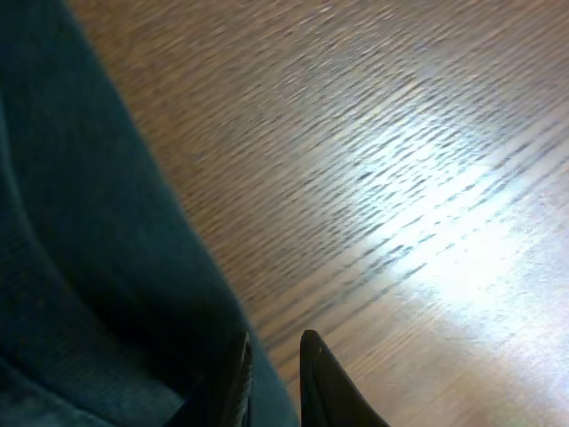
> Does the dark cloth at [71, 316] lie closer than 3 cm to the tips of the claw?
no
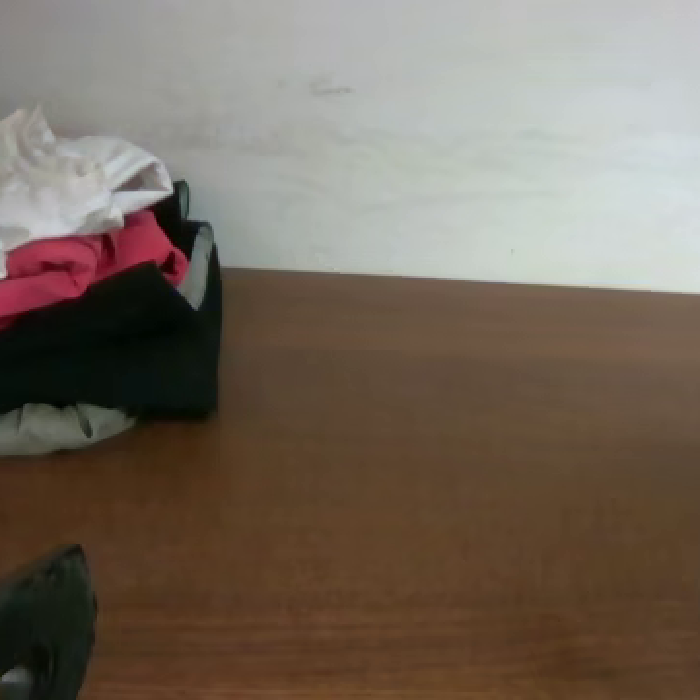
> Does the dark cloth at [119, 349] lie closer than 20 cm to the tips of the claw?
no
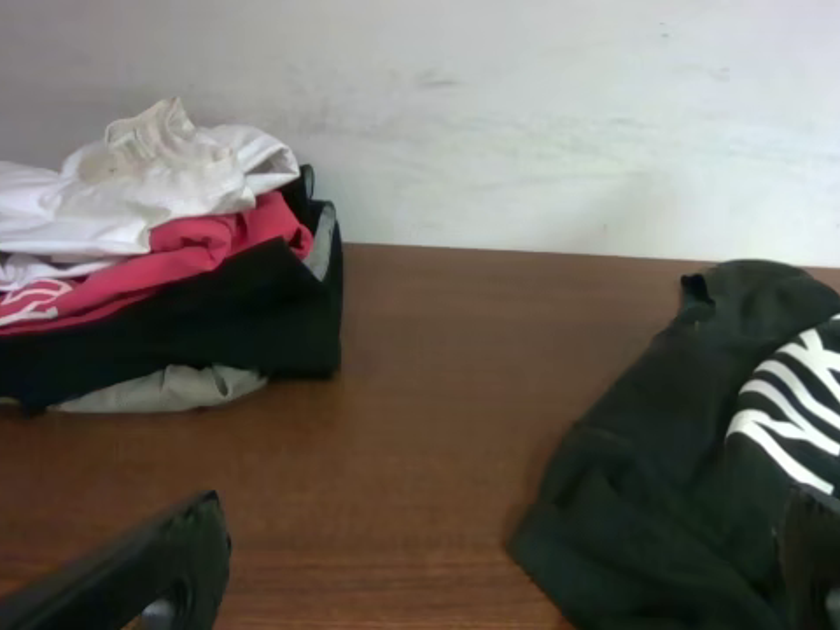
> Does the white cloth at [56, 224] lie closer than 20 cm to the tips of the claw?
no
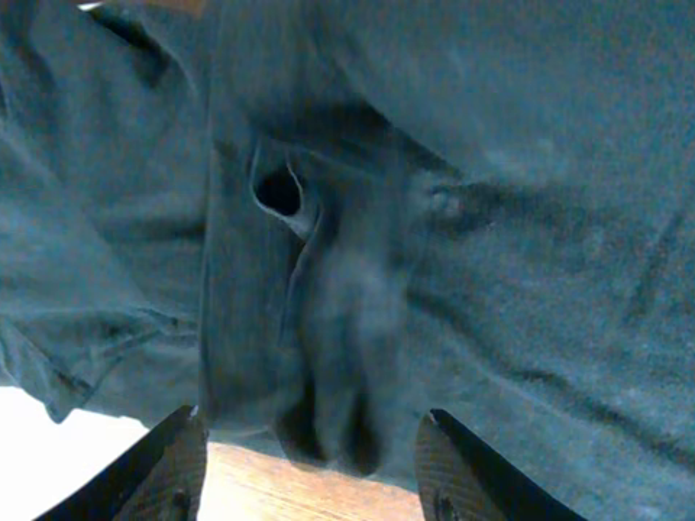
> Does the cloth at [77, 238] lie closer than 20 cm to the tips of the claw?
yes
